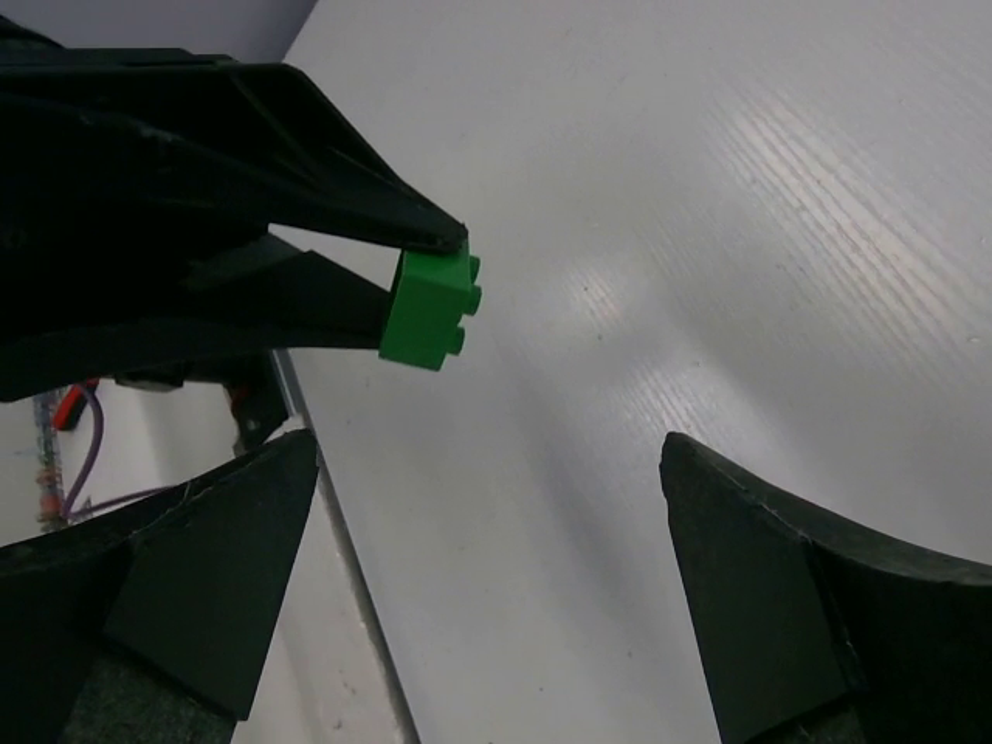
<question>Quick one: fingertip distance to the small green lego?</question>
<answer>45 mm</answer>
